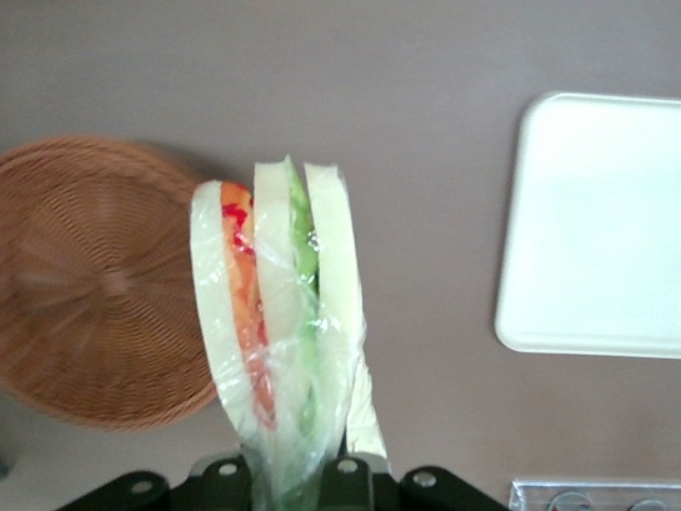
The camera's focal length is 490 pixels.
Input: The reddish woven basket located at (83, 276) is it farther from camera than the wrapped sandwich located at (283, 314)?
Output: Yes.
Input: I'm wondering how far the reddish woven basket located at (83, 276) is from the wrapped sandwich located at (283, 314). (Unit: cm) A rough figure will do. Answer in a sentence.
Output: The wrapped sandwich located at (283, 314) and the reddish woven basket located at (83, 276) are 45 cm apart.
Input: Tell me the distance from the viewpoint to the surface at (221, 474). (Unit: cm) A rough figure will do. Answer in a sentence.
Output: Along the camera's viewing axis, the surface at (221, 474) is 12 cm out.
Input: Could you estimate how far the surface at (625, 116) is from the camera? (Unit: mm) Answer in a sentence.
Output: The surface at (625, 116) sits 446 mm from the camera.
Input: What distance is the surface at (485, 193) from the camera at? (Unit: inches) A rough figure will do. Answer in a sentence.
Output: The camera is separated from the surface at (485, 193) by 19 in.
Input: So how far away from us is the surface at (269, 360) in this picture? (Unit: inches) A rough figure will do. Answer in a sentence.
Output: The camera is separated from the surface at (269, 360) by 5 in.
